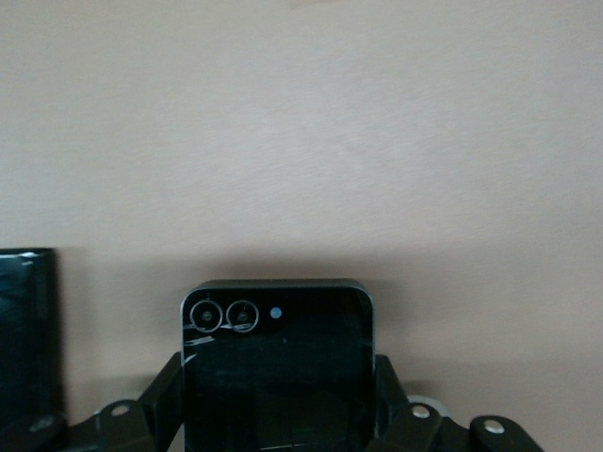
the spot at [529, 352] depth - 149 mm
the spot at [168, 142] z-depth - 147 mm
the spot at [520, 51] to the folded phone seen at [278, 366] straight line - 155 mm
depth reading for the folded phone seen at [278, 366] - 128 mm
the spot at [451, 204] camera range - 148 mm
